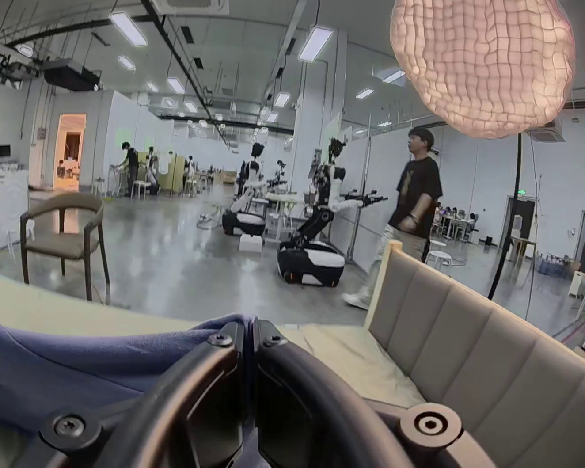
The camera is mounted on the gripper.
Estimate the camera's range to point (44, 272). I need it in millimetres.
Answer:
1448 mm.
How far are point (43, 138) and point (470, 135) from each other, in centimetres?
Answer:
898.9 cm.
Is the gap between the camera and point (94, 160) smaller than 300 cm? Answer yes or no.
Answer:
No.
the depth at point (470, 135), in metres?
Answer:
0.848 m.
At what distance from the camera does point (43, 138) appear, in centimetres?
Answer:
442.0 cm.
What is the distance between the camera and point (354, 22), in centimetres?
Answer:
432.5 cm.
